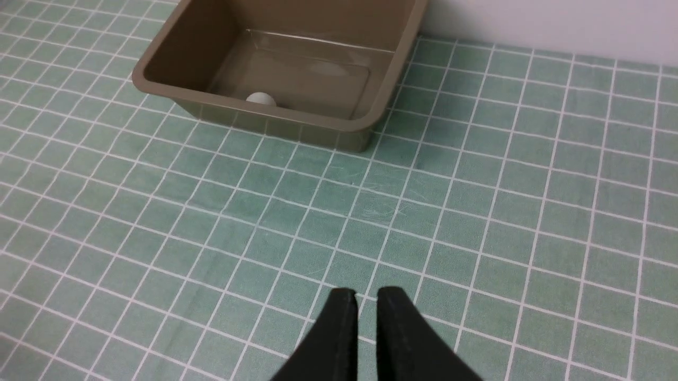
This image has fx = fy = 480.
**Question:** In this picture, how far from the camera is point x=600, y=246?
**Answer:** The depth is 47.8 cm.

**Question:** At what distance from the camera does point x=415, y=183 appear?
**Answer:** Roughly 54.7 cm.

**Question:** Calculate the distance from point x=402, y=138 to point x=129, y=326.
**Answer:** ~37.1 cm

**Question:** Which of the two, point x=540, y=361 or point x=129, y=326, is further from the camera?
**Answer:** Point x=129, y=326.

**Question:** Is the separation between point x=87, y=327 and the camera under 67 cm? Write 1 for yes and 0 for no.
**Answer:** 1

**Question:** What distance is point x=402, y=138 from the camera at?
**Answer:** 58.2 cm, roughly.

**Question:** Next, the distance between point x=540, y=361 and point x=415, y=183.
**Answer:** Around 22.1 cm.

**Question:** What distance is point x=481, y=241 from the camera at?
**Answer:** It's roughly 50.0 cm from the lens.

